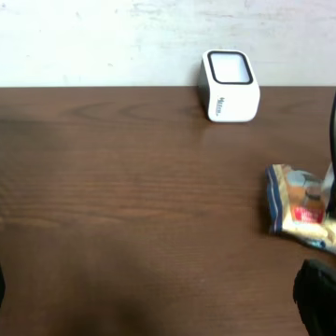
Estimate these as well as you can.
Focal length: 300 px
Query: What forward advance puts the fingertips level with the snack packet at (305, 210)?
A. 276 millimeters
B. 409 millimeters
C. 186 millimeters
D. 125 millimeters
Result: C.
